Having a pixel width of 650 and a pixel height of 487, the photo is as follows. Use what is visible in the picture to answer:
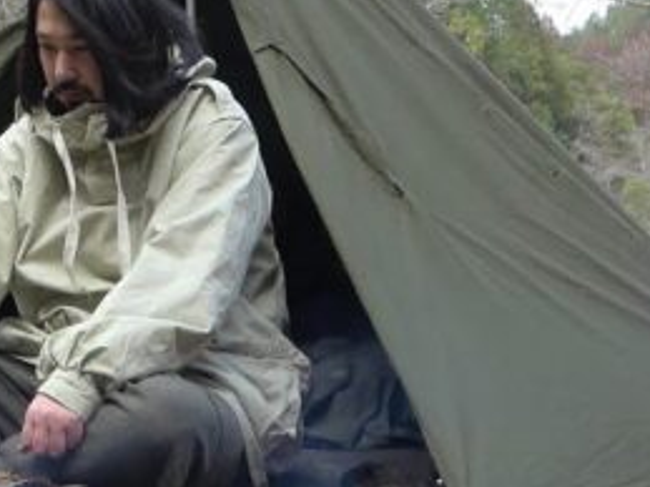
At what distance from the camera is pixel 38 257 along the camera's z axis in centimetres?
310

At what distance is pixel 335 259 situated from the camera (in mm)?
4136

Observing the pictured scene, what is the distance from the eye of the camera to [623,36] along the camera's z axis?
2331 cm

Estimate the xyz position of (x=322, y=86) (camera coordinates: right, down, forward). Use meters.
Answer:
(-0.01, -0.32, 3.17)

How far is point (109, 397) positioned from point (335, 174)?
712 mm

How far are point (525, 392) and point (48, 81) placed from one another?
108 centimetres

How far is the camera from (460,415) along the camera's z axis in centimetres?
282

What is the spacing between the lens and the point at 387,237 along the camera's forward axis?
306 cm

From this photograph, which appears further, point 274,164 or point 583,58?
point 583,58

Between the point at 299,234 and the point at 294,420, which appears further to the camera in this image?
the point at 299,234

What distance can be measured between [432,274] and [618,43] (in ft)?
69.6

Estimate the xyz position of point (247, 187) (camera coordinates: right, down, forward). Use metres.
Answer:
(-0.15, -0.11, 2.96)

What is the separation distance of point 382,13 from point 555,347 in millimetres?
813

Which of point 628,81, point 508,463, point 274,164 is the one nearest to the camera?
point 508,463

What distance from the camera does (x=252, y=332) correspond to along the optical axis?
9.88 ft

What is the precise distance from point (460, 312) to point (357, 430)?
0.66 m

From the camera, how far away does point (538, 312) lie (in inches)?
123

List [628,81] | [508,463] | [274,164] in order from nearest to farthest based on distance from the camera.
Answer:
[508,463] → [274,164] → [628,81]

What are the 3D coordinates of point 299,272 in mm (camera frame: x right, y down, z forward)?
(-68, 77, 4169)

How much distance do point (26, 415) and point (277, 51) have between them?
3.20 feet

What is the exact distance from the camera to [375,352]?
376cm

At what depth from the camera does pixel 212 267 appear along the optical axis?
111 inches

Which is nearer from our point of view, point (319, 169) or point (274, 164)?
point (319, 169)
